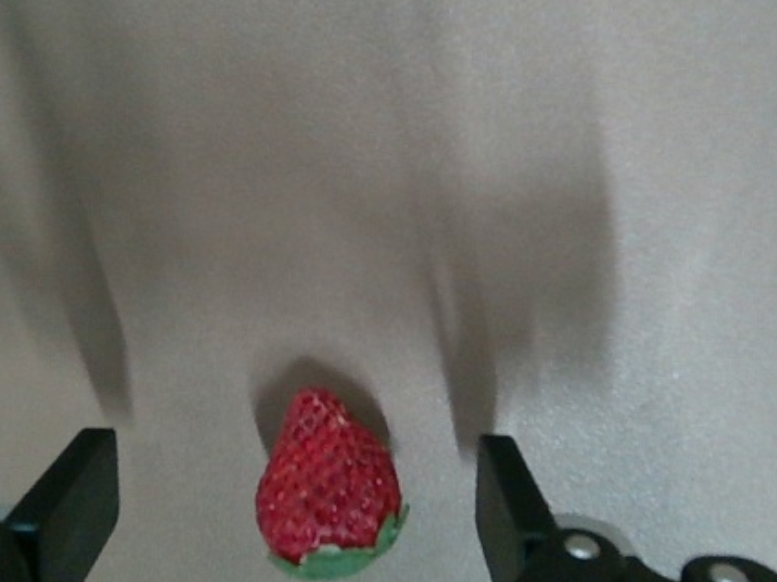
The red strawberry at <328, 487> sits 27 millimeters from the gripper's fingertips.
